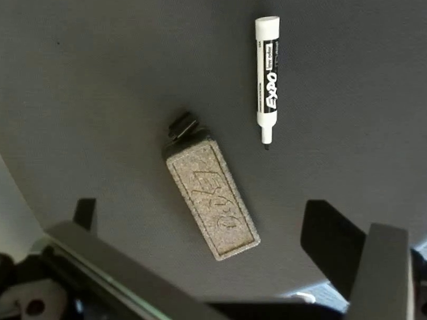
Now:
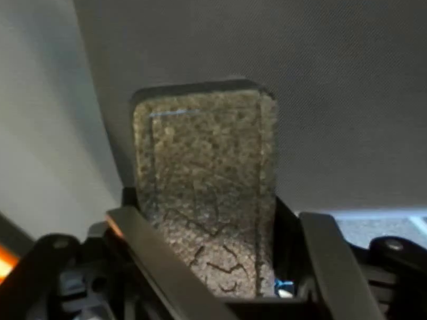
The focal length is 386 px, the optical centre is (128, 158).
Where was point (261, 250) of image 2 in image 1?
moved
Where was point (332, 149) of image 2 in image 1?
[244, 261]
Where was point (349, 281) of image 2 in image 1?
on the gripper
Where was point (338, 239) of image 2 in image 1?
on the gripper
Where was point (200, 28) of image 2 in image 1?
[125, 211]
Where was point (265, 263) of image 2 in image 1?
moved
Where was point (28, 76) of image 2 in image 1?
hidden
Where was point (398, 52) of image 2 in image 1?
[259, 196]
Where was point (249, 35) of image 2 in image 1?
[160, 207]
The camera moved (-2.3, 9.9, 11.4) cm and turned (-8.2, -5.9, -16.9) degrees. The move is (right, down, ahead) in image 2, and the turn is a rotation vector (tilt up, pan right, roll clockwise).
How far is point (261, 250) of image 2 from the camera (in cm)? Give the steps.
Same point in image 1: it moved, so can't triangulate
Depth by eye ~ 13.9 cm
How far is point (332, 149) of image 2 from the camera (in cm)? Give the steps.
Same point in image 1: (244, 261)
Lens distortion: small
With the camera's turn undone = (244, 261) rotated by (8.2, 5.9, 16.9) degrees = (256, 241)
Shift in y = 241 - 149 = 92 px
Pixels from centre = 241 - 158 = 83 px
Depth = (focal length * move down - pixels from centre * move ahead) / shift = (386 * 9.9 - 83 * 11.4) / 92 = (3821.4 - 946.2) / 92 = 2875.2 / 92 = 31.3 cm
